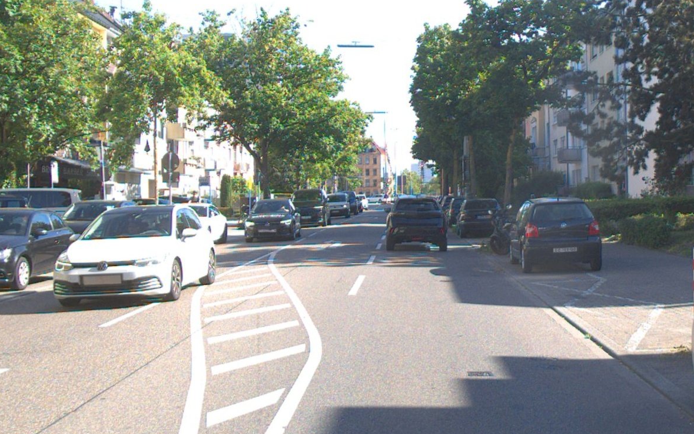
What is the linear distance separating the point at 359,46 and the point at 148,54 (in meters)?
14.5

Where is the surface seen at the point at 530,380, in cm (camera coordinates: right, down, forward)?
(156, 133, 805)

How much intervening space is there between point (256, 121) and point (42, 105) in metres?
16.3

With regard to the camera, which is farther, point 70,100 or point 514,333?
point 70,100

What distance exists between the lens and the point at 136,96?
29.0 m

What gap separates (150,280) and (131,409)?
7769mm

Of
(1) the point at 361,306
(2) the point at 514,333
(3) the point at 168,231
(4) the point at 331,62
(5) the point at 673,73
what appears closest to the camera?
(2) the point at 514,333

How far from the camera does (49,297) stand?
1695 centimetres

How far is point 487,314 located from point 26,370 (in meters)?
5.78

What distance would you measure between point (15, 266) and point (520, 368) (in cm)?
1164

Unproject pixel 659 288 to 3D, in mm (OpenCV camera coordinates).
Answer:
(4985, 1097, 14837)

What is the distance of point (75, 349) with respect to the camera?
33.7ft

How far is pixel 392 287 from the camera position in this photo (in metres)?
16.1

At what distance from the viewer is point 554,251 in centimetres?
1869

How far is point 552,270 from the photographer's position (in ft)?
62.8

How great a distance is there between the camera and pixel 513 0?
25373mm

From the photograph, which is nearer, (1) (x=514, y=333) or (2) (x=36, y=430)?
(2) (x=36, y=430)

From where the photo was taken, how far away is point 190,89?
97.7ft

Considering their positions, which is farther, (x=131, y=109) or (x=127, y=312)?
(x=131, y=109)

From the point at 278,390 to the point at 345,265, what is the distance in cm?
1361

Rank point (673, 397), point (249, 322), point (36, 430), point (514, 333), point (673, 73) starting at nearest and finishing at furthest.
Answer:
point (36, 430)
point (673, 397)
point (514, 333)
point (249, 322)
point (673, 73)

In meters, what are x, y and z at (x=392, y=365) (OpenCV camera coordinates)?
(0.42, 1.30, 8.73)

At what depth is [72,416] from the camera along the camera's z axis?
268 inches
